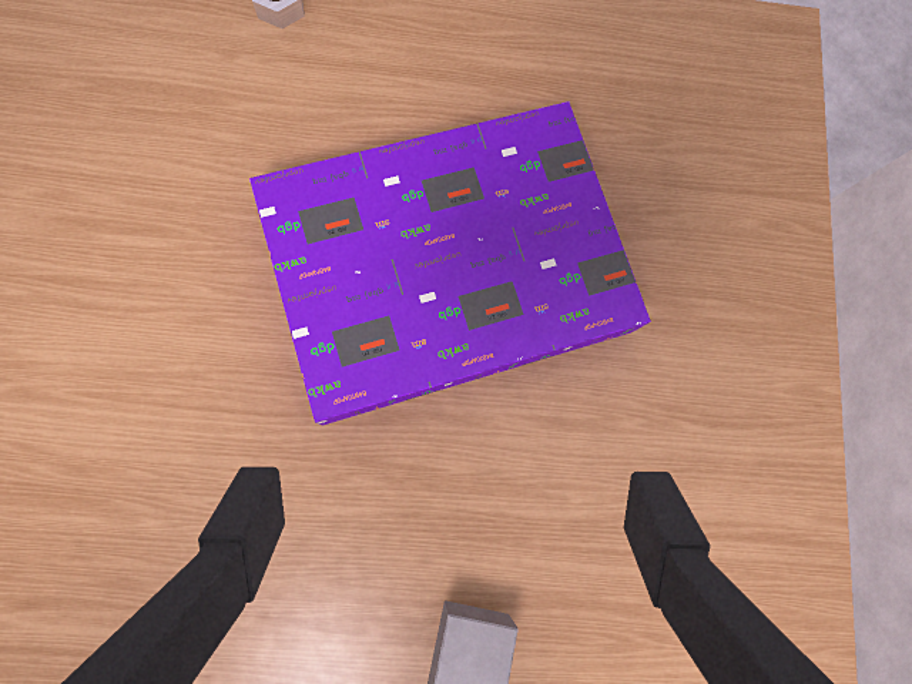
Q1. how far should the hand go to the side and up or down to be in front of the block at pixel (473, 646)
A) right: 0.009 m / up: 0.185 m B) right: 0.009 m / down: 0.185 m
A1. B) right: 0.009 m / down: 0.185 m

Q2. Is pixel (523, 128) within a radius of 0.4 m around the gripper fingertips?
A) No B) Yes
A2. B) Yes

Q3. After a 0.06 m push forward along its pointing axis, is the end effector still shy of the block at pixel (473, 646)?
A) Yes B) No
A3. A) Yes

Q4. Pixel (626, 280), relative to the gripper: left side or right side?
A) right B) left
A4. A) right

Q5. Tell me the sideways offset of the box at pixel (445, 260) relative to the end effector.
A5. Left: 0.007 m.

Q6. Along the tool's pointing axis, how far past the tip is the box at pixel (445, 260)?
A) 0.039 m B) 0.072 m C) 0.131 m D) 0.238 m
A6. D) 0.238 m

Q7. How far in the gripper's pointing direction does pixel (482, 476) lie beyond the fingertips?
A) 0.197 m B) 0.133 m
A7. A) 0.197 m

